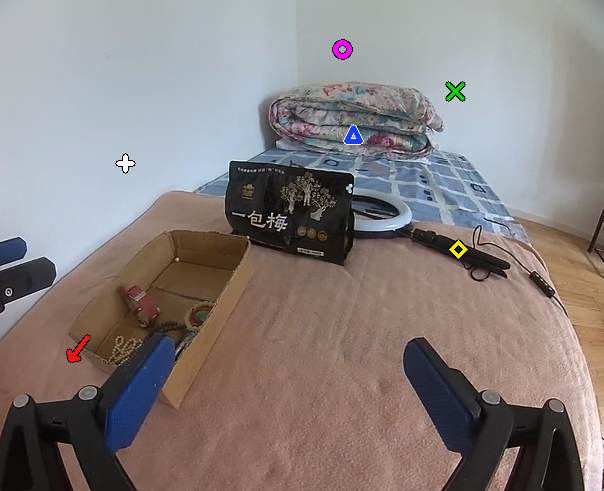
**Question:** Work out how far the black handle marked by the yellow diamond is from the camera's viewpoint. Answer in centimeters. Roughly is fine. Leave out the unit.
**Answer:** 46

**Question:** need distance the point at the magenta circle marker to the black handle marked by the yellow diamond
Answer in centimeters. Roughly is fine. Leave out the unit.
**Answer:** 139

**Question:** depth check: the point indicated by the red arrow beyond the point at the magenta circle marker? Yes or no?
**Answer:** No

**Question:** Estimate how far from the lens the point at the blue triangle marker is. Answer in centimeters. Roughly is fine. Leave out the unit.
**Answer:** 110

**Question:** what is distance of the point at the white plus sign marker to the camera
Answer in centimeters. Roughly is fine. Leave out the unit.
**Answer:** 55

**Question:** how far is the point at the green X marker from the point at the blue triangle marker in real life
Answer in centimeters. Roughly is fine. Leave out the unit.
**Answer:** 77

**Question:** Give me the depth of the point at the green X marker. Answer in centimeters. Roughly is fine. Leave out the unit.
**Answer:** 121

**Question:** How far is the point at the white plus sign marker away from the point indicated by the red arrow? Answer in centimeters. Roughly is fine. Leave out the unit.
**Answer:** 47

